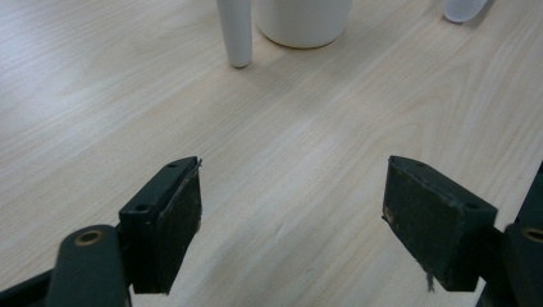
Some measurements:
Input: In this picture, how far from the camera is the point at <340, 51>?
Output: 0.206 m, roughly.
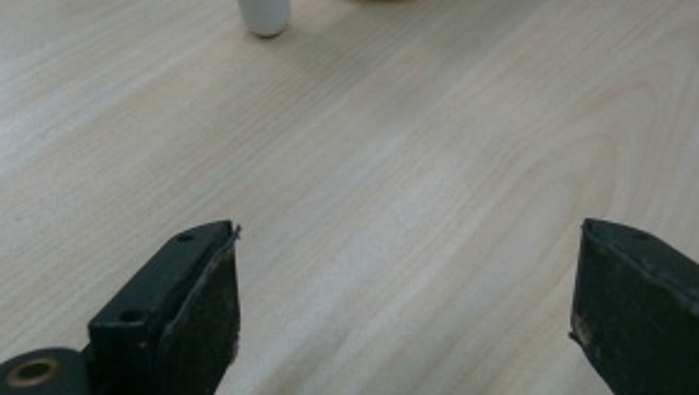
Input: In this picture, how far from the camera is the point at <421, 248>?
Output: 0.143 m, roughly.
